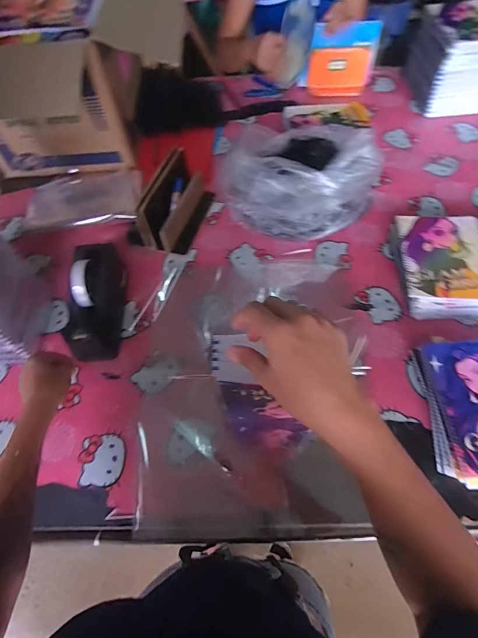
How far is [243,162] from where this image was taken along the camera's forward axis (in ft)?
2.223

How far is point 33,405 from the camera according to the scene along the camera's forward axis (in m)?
0.485

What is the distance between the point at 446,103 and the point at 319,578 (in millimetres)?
1509

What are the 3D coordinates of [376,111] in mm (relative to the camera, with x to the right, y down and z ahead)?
(387, -584, 1025)

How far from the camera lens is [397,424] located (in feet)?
1.885

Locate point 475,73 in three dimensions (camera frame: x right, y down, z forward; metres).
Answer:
(0.600, -0.622, 0.919)

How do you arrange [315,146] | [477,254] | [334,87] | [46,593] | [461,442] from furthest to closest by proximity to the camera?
[334,87] → [315,146] → [477,254] → [461,442] → [46,593]

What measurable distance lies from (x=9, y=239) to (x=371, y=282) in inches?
31.47

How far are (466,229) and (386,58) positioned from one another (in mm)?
1909

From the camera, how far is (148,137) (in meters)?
0.989

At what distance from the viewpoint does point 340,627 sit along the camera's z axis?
1168 mm

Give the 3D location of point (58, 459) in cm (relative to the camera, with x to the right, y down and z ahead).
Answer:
(-29.0, 22.5, 58.3)

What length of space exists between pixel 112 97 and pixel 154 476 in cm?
78.7

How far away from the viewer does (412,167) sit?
0.900m

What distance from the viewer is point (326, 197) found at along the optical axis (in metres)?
0.708

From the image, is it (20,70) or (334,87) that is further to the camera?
(334,87)

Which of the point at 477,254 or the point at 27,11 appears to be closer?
the point at 477,254

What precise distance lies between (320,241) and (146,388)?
1.542 ft

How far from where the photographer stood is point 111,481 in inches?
22.13

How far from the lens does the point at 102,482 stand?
563mm

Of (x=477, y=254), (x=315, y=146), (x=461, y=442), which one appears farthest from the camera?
(x=315, y=146)

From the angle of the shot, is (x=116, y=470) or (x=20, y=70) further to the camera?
(x=20, y=70)

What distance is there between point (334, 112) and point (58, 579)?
111.0 centimetres
